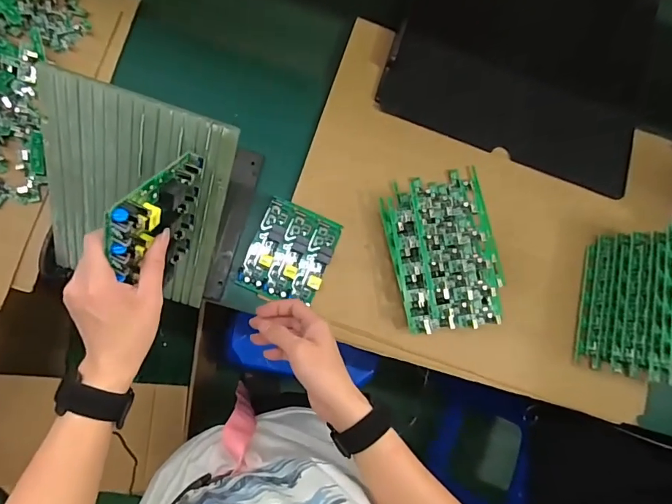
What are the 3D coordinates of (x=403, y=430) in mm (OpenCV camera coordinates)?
(185, 509, 1283)

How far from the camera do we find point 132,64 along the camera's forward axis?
0.567m

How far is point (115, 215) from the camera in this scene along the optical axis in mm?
302

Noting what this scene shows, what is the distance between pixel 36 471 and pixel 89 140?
0.929 ft

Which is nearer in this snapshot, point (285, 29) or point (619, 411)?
point (285, 29)

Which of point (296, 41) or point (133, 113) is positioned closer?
point (133, 113)

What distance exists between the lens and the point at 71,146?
399 millimetres

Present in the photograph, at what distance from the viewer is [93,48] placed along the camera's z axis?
55.0 centimetres

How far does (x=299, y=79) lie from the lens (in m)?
0.579

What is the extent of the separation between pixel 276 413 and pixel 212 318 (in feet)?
1.805

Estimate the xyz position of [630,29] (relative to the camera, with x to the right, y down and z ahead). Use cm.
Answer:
(46.3, -35.4, 75.8)

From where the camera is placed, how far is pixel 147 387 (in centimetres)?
85.6

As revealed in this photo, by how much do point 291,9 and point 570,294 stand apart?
1.746ft

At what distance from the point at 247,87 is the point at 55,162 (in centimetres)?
26.8

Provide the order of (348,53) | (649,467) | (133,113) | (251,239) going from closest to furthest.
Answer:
(133,113) < (251,239) < (348,53) < (649,467)

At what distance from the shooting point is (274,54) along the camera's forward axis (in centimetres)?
57.1

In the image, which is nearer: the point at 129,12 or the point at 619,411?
the point at 129,12

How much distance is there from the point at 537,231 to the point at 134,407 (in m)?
0.783

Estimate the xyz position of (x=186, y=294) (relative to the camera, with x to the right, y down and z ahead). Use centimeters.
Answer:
(-18.3, 5.2, 52.0)

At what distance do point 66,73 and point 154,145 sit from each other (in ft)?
0.298

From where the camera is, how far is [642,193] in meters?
0.669

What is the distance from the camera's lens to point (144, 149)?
0.397m

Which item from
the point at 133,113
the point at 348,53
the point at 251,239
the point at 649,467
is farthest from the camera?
the point at 649,467
